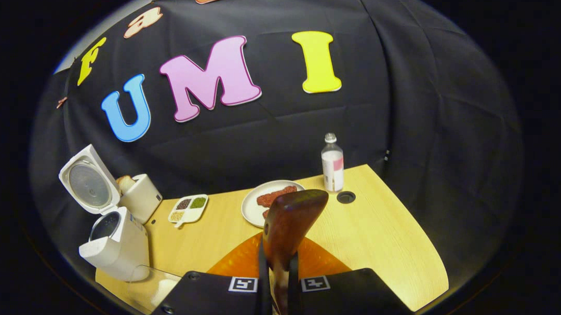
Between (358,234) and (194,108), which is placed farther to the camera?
(194,108)

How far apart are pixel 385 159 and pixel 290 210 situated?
2.862 feet

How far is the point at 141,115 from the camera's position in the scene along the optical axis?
0.499 metres

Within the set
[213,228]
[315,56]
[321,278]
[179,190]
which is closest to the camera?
[321,278]

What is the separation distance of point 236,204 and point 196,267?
275 millimetres

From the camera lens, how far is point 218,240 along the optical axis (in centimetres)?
37.8

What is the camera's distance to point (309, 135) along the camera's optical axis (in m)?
0.648

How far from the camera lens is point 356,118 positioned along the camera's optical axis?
636 mm

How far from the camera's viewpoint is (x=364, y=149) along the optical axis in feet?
2.331

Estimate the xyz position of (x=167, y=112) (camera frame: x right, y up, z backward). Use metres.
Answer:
(-0.447, 0.204, -0.529)

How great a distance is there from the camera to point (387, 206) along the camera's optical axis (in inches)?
14.12

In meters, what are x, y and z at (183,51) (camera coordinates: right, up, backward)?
(-0.366, 0.460, -0.425)

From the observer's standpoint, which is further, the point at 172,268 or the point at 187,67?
the point at 187,67

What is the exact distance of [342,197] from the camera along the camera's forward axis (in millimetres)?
446

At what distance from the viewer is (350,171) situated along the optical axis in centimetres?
55.0

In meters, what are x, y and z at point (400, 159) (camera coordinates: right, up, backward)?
(0.579, -0.009, -0.656)

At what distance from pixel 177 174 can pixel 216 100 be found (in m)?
0.414

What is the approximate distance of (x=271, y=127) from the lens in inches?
24.29

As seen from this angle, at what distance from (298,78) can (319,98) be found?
4.62 inches

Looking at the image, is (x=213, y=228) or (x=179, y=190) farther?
(x=179, y=190)

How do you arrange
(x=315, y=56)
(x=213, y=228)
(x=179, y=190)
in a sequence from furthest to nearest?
(x=179, y=190) → (x=315, y=56) → (x=213, y=228)

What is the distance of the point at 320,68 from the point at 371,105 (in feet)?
0.934

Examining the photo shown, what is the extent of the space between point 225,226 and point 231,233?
0.137ft
